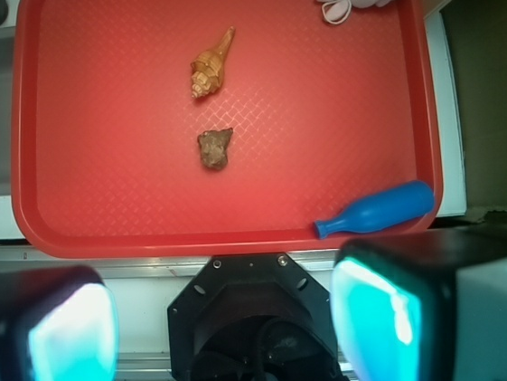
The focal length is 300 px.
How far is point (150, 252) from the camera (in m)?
0.268
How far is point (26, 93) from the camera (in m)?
0.278
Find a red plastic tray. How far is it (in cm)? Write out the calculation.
Pixel: (116, 228)
Opposite edges: (13, 107), (434, 107)
Size in pixels = 434 - 13 = 421 px
True size ≈ 40.4 cm
Depth = focal length × true size / size in pixels = 300 × 40.4 / 421 = 28.8 cm
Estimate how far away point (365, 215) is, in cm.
25.9
